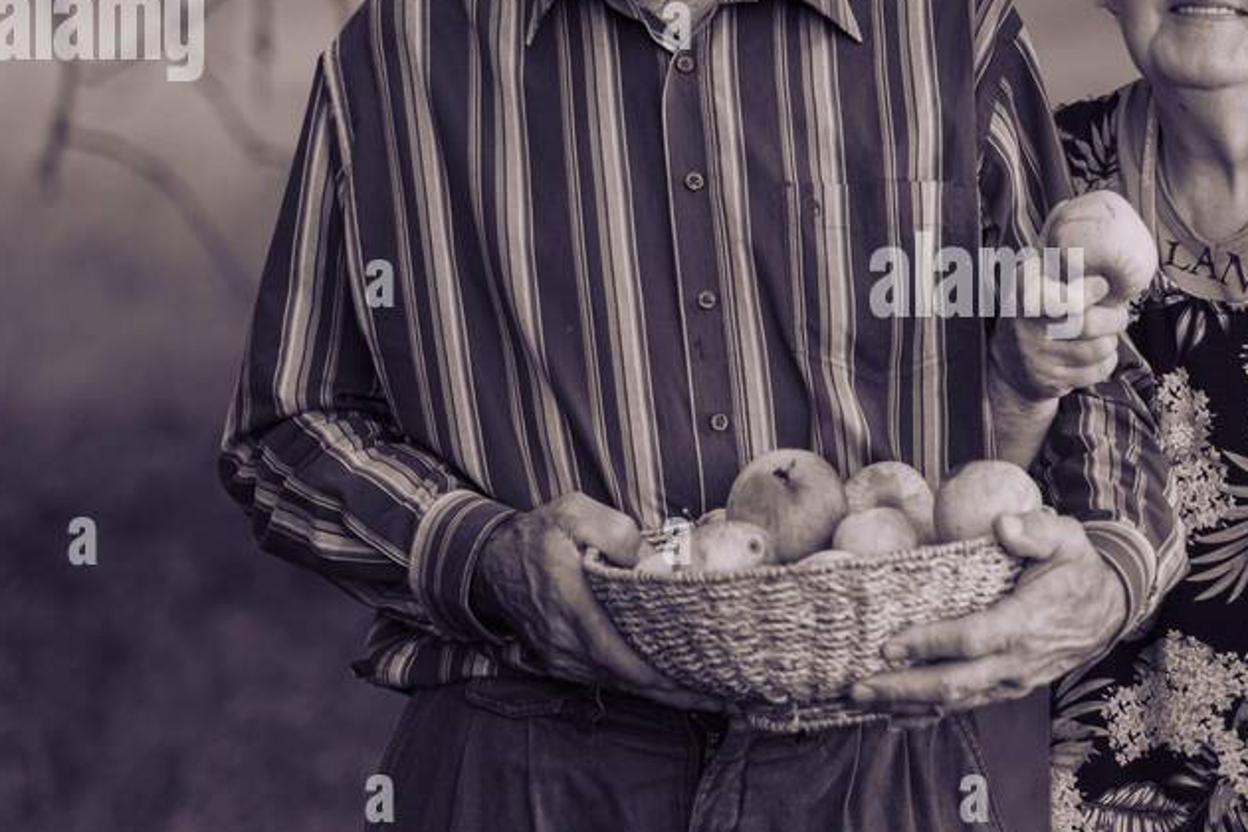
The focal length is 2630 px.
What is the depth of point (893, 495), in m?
2.37
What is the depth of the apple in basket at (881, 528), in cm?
229.5
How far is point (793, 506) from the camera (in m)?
2.35
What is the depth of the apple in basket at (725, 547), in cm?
227.0
